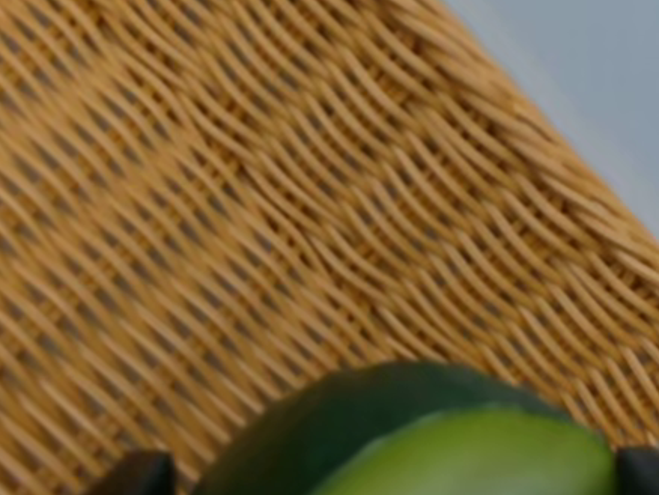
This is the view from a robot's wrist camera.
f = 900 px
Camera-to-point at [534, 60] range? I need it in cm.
21.4cm

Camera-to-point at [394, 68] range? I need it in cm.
19.4cm

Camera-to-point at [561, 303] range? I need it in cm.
20.5cm

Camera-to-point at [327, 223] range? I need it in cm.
22.0cm

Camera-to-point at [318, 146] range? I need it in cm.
21.1cm

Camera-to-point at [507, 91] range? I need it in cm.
19.0cm

